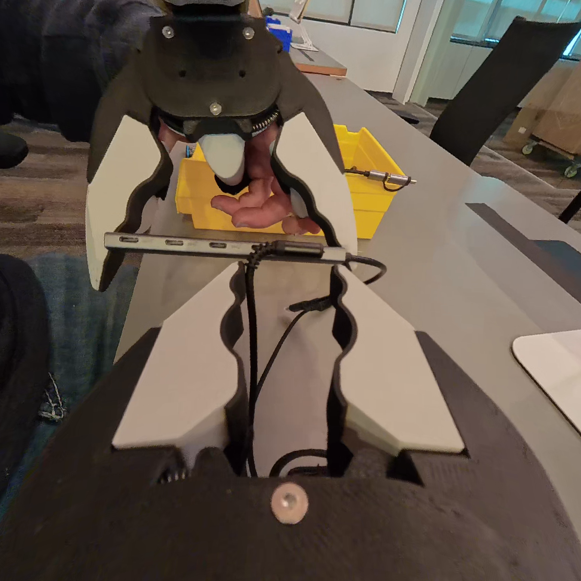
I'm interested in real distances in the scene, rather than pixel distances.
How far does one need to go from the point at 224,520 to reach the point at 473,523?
0.039 metres

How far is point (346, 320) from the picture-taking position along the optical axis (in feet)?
0.329

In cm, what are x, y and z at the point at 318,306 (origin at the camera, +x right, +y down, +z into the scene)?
(3.3, 1.9, 33.9)

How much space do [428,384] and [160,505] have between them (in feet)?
0.208

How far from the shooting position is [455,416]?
67 millimetres

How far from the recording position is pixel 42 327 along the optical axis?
28.5 cm

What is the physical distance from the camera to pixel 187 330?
3.60 inches

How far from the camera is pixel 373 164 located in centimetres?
47.9

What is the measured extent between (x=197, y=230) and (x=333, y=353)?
10.27 inches

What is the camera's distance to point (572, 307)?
40.7 centimetres

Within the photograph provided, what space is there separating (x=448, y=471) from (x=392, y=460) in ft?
0.035

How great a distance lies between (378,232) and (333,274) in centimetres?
39.2

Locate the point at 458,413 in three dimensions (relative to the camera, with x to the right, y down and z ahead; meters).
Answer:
(0.039, 0.028, 0.068)

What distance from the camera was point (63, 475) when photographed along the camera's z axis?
55 millimetres

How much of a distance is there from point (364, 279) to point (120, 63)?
1.047 ft

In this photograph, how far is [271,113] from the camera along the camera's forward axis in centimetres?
17.1

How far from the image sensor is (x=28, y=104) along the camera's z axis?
27.3cm

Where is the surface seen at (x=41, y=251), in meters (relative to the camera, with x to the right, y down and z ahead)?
(-1.120, -0.169, 1.360)
